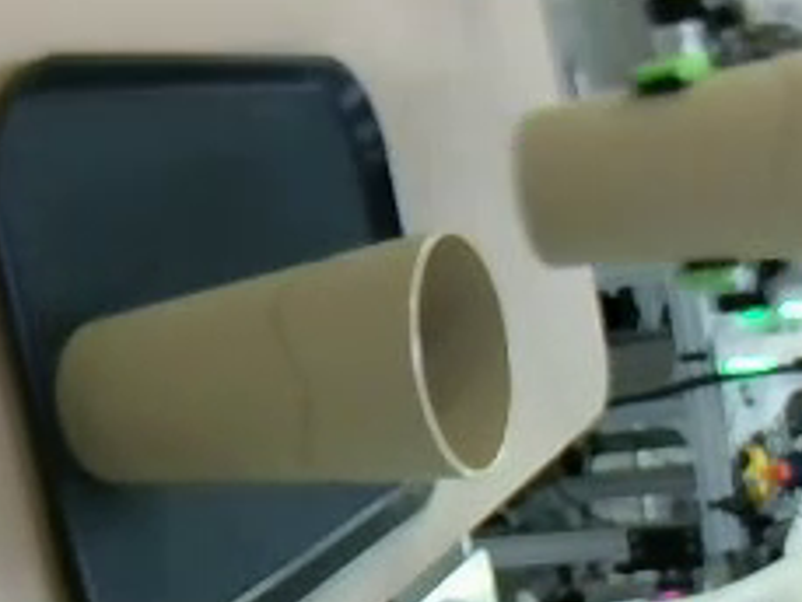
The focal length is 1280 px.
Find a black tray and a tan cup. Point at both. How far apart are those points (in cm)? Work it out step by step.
Black tray: pixel (145, 176), depth ≈ 54.4 cm
Tan cup: pixel (348, 369), depth ≈ 40.6 cm
Gap in the image plane ≈ 12.7 cm
Depth gap = 54.4 − 40.6 = 13.8 cm
Straight-line distance = √(gap in the image plane² + depth gap²) = √(12.7² + 13.8²) = 18.8 cm
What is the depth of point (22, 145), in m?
0.476
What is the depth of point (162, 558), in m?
0.533
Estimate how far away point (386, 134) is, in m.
0.770
